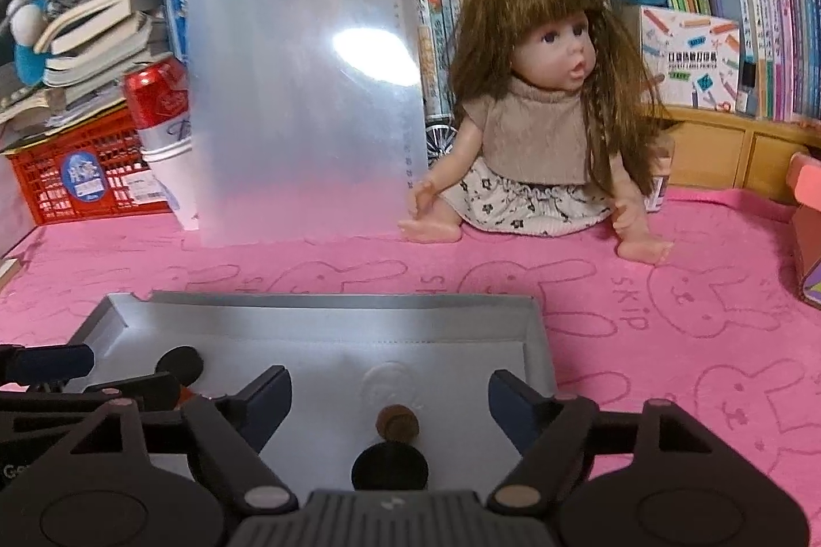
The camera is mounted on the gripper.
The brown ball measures 2 cm across.
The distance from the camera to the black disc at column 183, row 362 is 25 cm.
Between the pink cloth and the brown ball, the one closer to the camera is the brown ball.
